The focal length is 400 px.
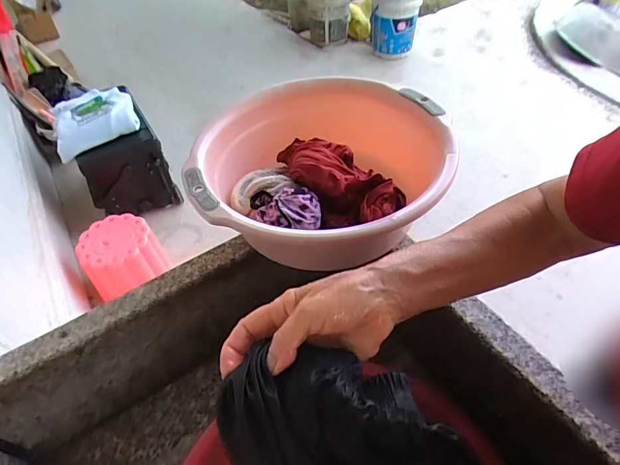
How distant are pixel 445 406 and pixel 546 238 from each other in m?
0.25

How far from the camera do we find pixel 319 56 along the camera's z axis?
2.50 meters

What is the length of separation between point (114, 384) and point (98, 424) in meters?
0.09

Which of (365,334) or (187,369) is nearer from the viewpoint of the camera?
(365,334)

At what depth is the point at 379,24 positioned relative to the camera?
242.4 centimetres

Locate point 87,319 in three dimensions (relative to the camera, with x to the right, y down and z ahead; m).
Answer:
(-0.273, 0.107, 0.492)

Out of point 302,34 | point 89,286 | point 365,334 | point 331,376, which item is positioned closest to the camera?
point 331,376

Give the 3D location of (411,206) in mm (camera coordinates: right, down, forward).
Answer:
(106, -27, 417)

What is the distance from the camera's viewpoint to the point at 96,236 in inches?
50.84

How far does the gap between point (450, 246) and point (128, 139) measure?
1.36 m

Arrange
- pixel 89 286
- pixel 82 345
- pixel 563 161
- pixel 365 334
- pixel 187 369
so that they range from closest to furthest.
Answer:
pixel 365 334, pixel 82 345, pixel 187 369, pixel 89 286, pixel 563 161

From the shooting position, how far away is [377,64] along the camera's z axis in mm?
2567

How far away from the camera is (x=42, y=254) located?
3.569 feet

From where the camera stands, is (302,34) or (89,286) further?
(302,34)

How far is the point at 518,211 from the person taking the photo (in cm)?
33.9

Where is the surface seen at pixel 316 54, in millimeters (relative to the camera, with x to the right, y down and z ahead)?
(43, -1134, 2548)

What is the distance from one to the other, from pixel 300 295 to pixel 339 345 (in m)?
0.05

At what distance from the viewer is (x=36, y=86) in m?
1.84

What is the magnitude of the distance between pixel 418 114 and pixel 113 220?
43.86 inches

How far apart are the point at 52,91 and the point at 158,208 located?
0.85 meters

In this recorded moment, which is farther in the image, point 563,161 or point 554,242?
point 563,161

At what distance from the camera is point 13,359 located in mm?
458

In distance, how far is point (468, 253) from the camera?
0.32m
